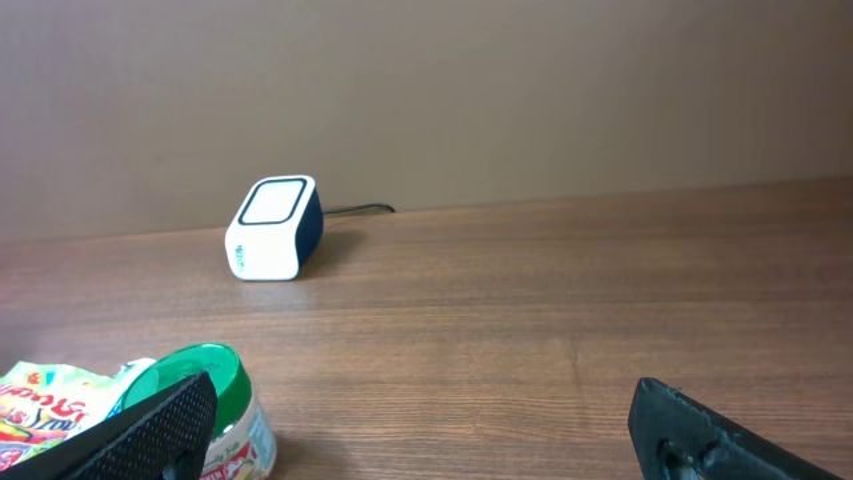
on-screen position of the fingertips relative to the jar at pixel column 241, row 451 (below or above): above
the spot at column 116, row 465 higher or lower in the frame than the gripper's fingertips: lower
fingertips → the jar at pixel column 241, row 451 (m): 0.196
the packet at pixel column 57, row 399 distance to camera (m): 0.327
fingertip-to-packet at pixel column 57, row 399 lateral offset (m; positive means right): -0.280
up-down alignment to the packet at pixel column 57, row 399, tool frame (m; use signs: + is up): -0.177
